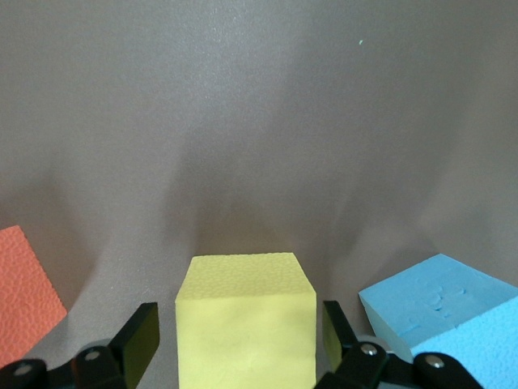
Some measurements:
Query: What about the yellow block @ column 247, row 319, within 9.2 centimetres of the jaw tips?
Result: yes
